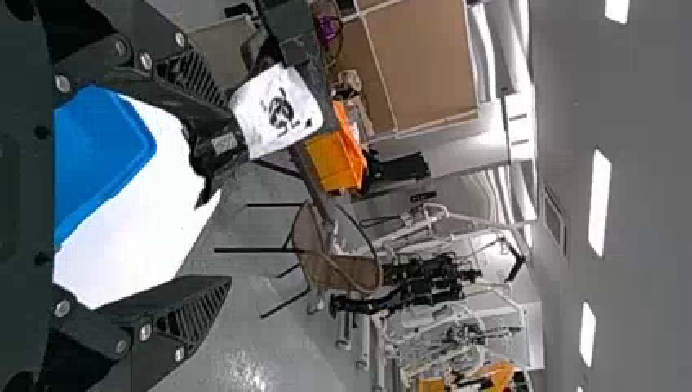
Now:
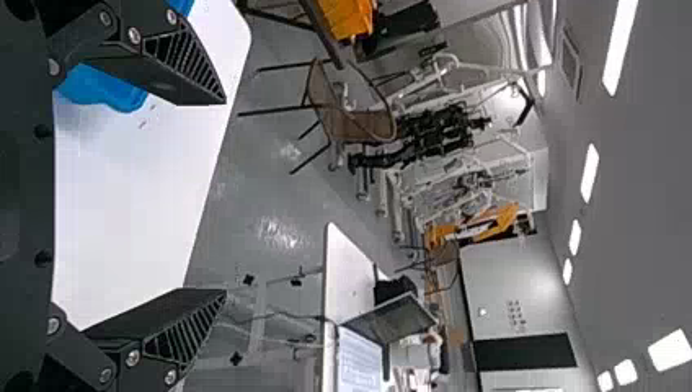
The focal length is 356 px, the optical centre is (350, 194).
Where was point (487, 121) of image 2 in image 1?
[477, 274]
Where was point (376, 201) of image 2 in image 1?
[357, 350]
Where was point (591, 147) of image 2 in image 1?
[586, 307]
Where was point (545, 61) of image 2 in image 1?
[530, 216]
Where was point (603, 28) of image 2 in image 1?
[581, 194]
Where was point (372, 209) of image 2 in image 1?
[352, 361]
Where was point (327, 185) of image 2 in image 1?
[303, 331]
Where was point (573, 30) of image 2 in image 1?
[554, 192]
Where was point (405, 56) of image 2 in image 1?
[397, 199]
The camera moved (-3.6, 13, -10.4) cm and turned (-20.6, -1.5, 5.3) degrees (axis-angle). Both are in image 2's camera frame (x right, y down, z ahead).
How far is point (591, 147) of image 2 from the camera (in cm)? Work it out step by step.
Same point in image 1: (586, 307)
Lens distortion: small
With the camera's turn undone = (586, 307) rotated by (20.6, 1.5, -5.3) degrees = (594, 154)
Shift in y = 154 - 147 = 7 px, too small to triangulate
Depth by eye ~ 449.6 cm
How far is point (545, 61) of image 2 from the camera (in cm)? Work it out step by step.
Same point in image 1: (530, 216)
Lens distortion: small
With the camera's turn undone = (530, 216) rotated by (20.6, 1.5, -5.3) degrees = (547, 65)
Shift in y = 65 - 61 = 4 px, too small to triangulate
Depth by eye ~ 489.6 cm
